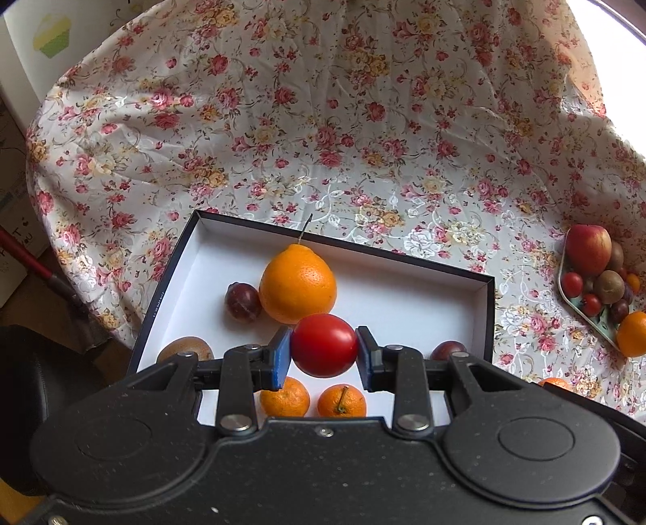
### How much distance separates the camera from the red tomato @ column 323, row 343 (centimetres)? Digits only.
13.1

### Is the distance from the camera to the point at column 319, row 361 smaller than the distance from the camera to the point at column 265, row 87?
Yes.

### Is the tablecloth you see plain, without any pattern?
No, it's floral.

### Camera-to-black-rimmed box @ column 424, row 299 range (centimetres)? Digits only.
29.4

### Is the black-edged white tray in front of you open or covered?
The tray is open at the top.

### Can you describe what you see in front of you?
My black gripper with blue-tipped jaws is in front of a shiny red tomato in a black-edged white tray with oranges and other fruit, on a floral tablecloth with a dish of more fruit to the right.

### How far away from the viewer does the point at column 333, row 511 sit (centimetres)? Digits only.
3.8

